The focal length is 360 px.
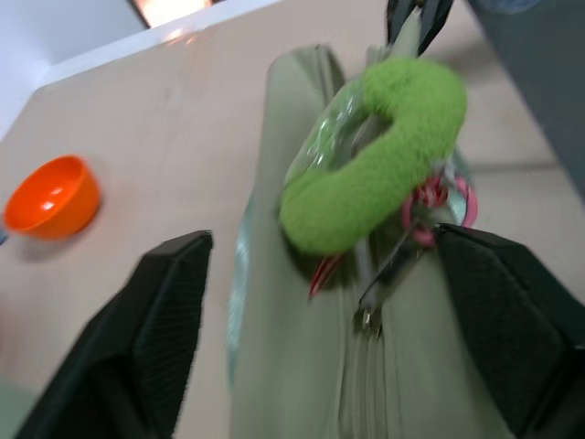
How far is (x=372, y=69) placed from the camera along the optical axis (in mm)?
128

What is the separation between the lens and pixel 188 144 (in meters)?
0.45

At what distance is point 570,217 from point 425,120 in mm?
210

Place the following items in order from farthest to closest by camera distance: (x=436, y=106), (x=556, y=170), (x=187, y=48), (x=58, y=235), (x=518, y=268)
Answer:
(x=187, y=48)
(x=58, y=235)
(x=556, y=170)
(x=436, y=106)
(x=518, y=268)

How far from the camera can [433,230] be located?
0.370 feet

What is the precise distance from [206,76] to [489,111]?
0.39m

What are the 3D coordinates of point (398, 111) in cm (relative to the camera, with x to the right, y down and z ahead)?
(3.4, -3.5, 11.7)

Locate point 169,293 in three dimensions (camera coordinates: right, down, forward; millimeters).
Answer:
(-24, 14, 70)

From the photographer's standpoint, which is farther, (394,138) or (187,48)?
(187,48)

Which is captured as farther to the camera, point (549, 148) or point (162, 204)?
point (162, 204)

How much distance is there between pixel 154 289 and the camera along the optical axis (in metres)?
0.07

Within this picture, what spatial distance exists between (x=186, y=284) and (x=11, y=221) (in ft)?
1.39

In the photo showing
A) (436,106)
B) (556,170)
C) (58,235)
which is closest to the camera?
(436,106)

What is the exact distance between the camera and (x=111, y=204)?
43.5 cm

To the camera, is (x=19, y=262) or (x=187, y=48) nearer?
(x=19, y=262)

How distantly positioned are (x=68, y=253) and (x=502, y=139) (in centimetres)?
46.4

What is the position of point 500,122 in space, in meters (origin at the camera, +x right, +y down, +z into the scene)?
(0.182, -0.086, 0.314)

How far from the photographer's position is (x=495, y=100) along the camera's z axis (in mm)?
330

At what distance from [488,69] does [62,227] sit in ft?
1.55

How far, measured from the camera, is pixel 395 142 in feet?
0.36

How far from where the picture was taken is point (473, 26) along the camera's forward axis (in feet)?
1.31

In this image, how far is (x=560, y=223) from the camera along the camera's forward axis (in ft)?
0.82
